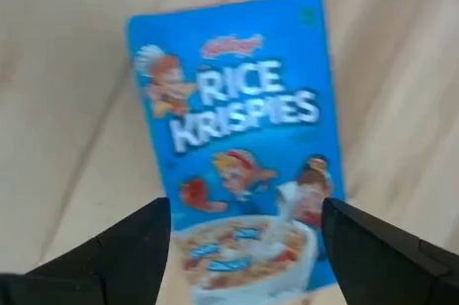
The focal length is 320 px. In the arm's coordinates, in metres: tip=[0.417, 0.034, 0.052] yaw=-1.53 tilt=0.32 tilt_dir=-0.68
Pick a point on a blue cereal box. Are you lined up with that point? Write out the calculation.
Blue cereal box: pixel (231, 61)
Spot straight below the gripper: (237, 202)
Offset right in the image ≈ -0.003 m
Offset up in the image ≈ 0.052 m
Image right, in the arm's axes = (cos(yaw), sin(yaw)) = (cos(-1.53), sin(-1.53)) = (0.041, -0.999)
Image up, in the arm's axes = (-sin(yaw), cos(yaw)) = (0.999, 0.041)
Move = offset right * image right + offset up * image up = -0.003 * (0.041, -0.999) + 0.052 * (0.999, 0.041) = (0.052, 0.005) m
Target = tip + move = (0.417, 0.034) + (0.052, 0.005) = (0.469, 0.039) m
Distance to move = sqrt(0.052^2 + 0.005^2) = 0.052 m
Lined up (within 0.02 m)? 0.052 >= 0.02, so no
